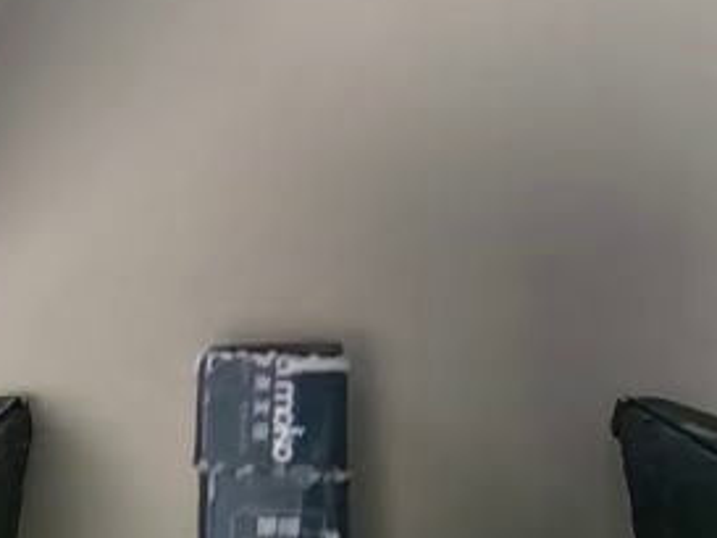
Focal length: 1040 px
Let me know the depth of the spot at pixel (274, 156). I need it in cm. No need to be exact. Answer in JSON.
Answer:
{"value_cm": 12}
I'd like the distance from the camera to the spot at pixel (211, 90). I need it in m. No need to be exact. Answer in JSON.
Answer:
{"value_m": 0.12}
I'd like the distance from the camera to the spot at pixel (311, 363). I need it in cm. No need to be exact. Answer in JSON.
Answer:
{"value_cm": 11}
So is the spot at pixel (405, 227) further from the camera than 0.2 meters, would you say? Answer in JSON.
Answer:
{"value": false}
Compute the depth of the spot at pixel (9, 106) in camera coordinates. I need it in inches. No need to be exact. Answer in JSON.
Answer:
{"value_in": 5}
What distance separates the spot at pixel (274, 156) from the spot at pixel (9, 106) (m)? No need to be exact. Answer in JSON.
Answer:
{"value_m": 0.03}
